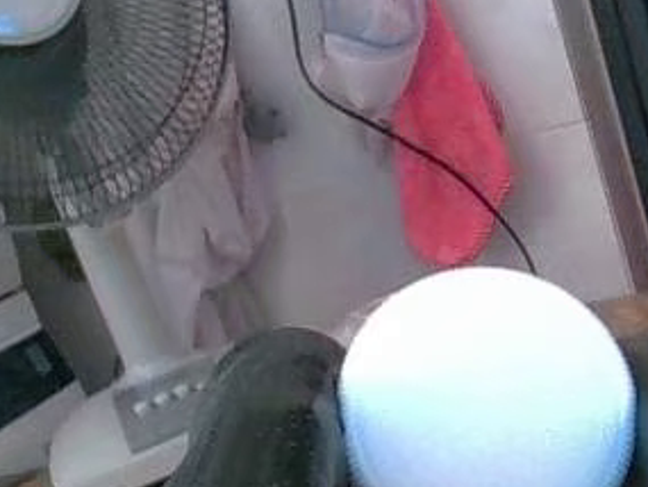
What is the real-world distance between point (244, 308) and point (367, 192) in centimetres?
22.0

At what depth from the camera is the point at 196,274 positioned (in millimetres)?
1030

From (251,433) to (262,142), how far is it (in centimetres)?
96.2

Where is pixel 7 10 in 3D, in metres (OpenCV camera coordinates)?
(-0.229, -0.169, 0.709)

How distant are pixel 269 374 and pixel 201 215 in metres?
0.95

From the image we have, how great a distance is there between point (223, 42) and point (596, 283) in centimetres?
42.7

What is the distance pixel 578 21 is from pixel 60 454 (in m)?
0.62

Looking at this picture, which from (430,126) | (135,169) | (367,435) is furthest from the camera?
(430,126)

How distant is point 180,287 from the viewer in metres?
1.02

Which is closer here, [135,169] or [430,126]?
[135,169]

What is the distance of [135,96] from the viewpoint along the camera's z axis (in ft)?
2.53

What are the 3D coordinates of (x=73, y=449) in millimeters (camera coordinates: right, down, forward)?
(-206, 172, 774)

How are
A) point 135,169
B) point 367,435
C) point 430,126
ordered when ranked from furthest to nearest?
point 430,126 > point 135,169 > point 367,435

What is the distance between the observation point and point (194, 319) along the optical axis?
3.397 feet

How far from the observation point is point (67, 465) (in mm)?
757

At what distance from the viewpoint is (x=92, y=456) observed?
0.75 meters

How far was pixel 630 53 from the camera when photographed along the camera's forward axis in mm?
909

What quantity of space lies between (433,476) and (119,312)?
802 mm

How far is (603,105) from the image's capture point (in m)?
0.90

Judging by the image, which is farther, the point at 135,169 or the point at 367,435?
the point at 135,169

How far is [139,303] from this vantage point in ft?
2.84

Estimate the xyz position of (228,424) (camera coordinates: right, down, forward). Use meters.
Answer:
(-0.008, 0.016, 0.080)
